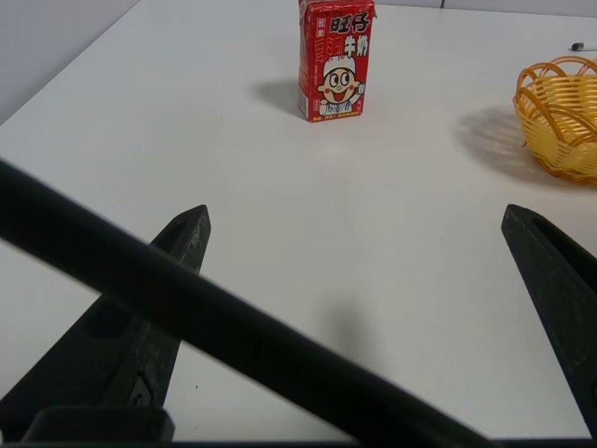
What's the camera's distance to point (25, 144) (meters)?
0.303 m from the camera.
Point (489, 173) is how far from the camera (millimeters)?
Looks like 277 mm.
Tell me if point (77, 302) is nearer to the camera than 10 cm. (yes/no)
no
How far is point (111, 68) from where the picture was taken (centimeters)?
About 39.4 cm from the camera.
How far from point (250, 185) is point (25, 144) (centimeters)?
The distance is about 17.4 cm.
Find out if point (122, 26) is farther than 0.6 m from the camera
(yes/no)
no
